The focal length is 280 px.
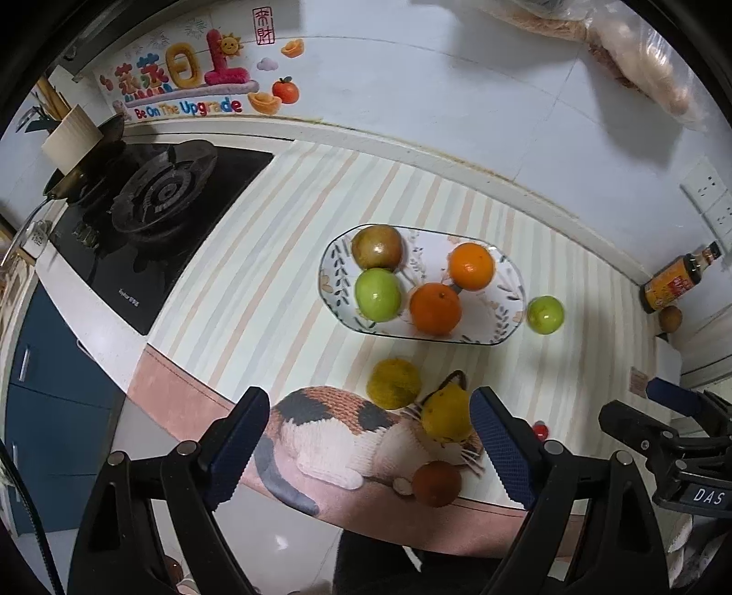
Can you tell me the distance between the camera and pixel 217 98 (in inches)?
16.73

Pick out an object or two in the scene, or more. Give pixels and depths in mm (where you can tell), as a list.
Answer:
- pot [73, 137]
- brown fruit [376, 247]: 319 mm
- loose green apple [545, 315]: 322 mm
- oval patterned plate [510, 293]: 359 mm
- gas stove [156, 202]: 399 mm

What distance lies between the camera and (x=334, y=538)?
0.836 metres

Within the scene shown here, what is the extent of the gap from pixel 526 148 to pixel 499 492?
0.501 m

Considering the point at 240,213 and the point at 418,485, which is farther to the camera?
the point at 240,213

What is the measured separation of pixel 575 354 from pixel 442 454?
26.3cm

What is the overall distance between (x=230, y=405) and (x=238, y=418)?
0.265 meters

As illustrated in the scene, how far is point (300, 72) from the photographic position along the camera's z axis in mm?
347

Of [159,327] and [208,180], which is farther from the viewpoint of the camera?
[208,180]

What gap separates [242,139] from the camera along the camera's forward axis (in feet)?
1.616

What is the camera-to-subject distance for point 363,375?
0.329m

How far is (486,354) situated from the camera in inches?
13.56

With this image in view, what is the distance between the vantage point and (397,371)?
27.9cm

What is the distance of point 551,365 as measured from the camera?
1.120ft

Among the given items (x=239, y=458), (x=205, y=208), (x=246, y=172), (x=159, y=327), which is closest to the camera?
(x=239, y=458)

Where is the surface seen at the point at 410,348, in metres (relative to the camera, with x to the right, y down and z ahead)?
(0.053, 0.046, 0.344)

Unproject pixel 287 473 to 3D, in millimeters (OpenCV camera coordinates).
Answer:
(-94, 190, 280)

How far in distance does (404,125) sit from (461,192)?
0.509 feet
